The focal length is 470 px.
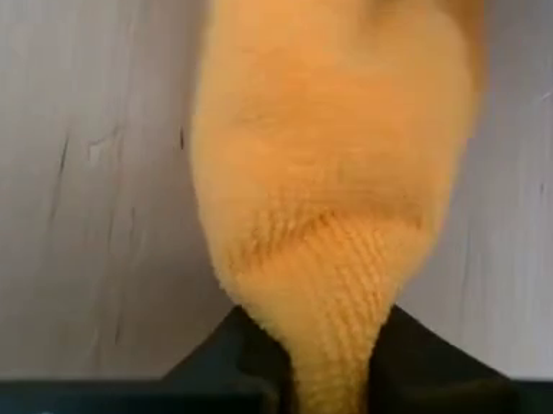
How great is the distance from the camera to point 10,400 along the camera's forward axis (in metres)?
0.034

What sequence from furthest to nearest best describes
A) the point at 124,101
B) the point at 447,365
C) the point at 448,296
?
the point at 448,296 > the point at 124,101 > the point at 447,365

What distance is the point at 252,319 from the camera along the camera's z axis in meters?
0.076

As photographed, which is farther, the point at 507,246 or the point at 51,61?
the point at 507,246

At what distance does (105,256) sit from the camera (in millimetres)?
83

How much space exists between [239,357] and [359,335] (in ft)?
0.062

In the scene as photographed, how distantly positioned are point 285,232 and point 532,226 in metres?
0.073

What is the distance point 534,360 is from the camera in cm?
11.8

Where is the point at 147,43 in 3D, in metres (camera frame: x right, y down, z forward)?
(-0.023, -0.030, 0.084)

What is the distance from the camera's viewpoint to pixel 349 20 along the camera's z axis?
0.277 feet

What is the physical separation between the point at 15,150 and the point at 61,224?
0.015 m

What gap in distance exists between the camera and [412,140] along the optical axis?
0.274ft

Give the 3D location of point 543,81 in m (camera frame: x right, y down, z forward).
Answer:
(0.065, -0.031, 0.115)

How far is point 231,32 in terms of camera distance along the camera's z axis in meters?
0.083

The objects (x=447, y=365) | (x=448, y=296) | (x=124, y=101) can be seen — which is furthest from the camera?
(x=448, y=296)

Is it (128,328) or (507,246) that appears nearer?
(128,328)

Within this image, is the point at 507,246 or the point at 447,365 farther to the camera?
the point at 507,246

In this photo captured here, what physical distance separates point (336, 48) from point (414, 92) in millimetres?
17

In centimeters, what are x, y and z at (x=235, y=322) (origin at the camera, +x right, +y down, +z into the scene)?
(-0.7, 1.9, 7.6)

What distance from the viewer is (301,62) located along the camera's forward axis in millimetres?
82

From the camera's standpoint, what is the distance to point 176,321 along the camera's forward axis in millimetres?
88

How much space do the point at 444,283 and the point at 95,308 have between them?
7.5cm

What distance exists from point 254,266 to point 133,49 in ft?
0.146
